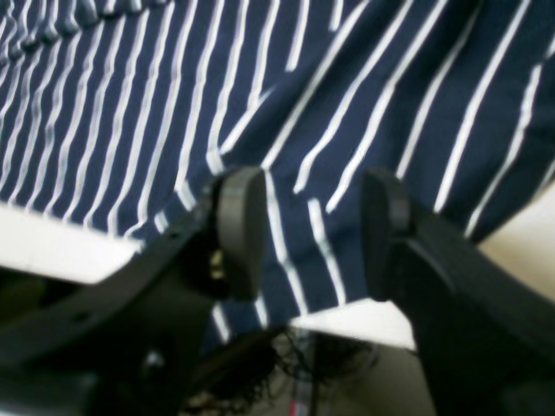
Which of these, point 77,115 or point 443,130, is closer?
point 443,130

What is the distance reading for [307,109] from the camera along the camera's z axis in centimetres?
21.7

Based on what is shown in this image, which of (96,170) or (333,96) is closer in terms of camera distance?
(333,96)

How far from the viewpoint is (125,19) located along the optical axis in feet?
0.96

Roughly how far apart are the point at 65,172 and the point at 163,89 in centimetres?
12.5

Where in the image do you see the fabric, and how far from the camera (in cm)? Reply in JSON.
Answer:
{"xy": [344, 87], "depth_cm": 20.8}

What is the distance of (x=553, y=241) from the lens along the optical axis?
0.16m

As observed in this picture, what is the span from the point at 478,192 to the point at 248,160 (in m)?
0.15

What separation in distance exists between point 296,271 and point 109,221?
0.17 meters

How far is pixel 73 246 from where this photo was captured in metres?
0.30

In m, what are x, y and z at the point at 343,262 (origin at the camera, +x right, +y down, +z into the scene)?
(0.043, 0.035, 0.202)

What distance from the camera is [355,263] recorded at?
0.20 meters

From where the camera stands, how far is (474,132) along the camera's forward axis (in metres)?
0.18

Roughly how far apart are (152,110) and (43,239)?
167mm

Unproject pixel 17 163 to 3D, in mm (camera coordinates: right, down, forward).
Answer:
(-255, -44, 338)

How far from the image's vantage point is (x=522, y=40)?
0.17 metres

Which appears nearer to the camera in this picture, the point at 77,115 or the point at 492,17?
the point at 492,17

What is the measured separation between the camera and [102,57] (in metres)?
0.30
